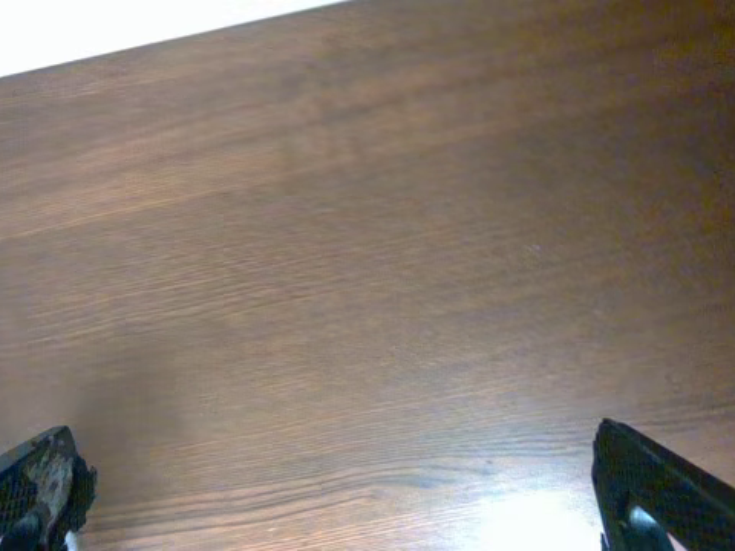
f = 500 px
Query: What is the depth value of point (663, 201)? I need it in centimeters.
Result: 44.2cm.
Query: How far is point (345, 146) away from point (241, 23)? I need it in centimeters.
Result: 14.8cm.
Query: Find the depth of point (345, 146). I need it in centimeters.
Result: 42.8cm.
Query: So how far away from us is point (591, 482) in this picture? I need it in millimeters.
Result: 93mm.
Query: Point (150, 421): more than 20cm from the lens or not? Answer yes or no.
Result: Yes.
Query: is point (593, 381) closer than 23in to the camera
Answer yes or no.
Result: Yes.
